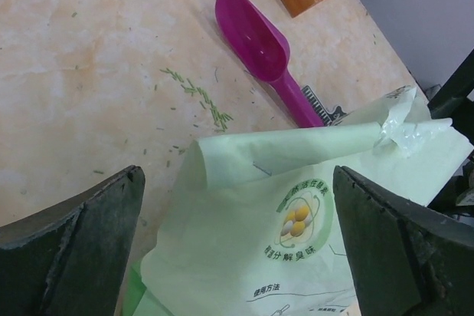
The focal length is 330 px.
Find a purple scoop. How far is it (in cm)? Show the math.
Pixel: (257, 41)
Endpoints: (251, 74), (288, 46)
Size in the image = √((288 − 251)² + (74 − 46)²) = 46 px
Real size ≈ 6.0 cm
Distance from the camera = focal length × real size / size in the image = 330 × 6.0 / 46 = 43.0 cm
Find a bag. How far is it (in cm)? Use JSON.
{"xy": [246, 258], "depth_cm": 15.7}
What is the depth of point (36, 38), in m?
0.291
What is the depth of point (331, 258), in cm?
18.1
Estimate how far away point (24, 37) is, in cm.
28.5
